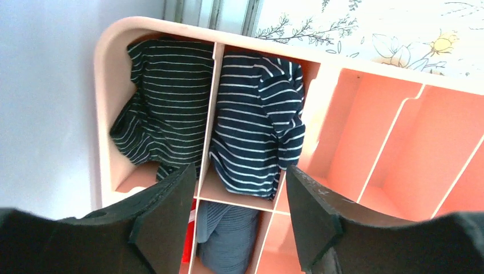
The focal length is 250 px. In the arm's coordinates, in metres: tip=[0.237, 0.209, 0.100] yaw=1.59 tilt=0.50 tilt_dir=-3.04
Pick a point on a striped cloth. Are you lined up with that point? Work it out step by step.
Striped cloth: pixel (256, 145)
Where the gripper would land: (241, 152)
Gap right in the image ≈ 0.010 m
Gap up in the image ≈ 0.005 m
Image right, in the arm's axes = (cos(yaw), sin(yaw)) = (cos(1.59), sin(1.59)) = (-0.019, 1.000)
Image up, in the arm's axes = (-sin(yaw), cos(yaw)) = (-1.000, -0.019)
Move = gap right × image right + gap up × image up = 0.010 × (-0.019, 1.000) + 0.005 × (-1.000, -0.019) = (-0.005, 0.010) m
New position = tip + move = (0.237, 0.209) + (-0.005, 0.010) = (0.232, 0.219) m
Distance to move = √((-0.005)² + 0.010²) = 0.011 m
Lined up (within 0.02 m)? 0.011 < 0.02, so yes
